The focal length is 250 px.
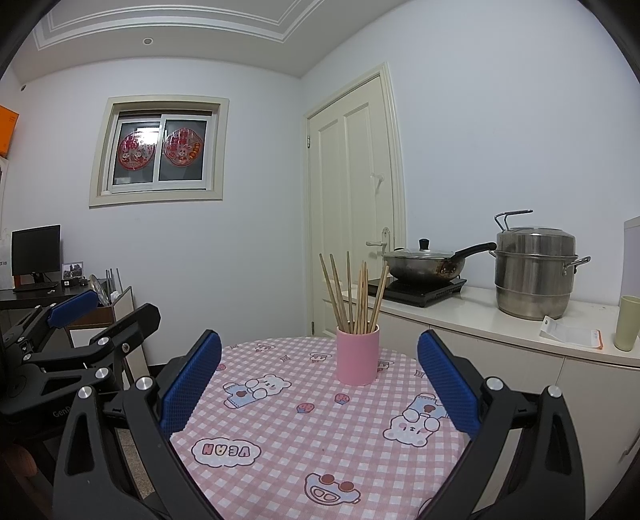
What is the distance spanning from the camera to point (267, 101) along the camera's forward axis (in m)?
1.75

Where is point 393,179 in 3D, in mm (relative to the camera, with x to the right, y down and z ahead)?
(393, -429, 1210)

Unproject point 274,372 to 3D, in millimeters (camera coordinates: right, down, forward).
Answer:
(-91, 231, 472)

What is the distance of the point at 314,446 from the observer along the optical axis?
0.26 meters

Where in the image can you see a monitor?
[36,256]

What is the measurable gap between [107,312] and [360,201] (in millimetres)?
1476

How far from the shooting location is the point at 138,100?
3.782 ft

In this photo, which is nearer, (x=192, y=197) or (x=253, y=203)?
(x=192, y=197)

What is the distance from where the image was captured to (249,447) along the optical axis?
0.832 feet

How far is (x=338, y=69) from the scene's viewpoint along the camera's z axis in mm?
1477

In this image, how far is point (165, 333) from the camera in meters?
1.46

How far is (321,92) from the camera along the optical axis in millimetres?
1673

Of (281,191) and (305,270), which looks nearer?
(281,191)

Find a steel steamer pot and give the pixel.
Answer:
[534,272]

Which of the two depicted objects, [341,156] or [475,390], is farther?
[341,156]

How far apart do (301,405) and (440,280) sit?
0.60 meters

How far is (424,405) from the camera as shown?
1.073 feet

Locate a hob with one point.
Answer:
[421, 294]

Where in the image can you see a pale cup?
[627, 328]

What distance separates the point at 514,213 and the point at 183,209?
5.891ft

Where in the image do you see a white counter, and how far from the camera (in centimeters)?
[500,324], 47.2 centimeters

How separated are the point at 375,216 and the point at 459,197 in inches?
20.55
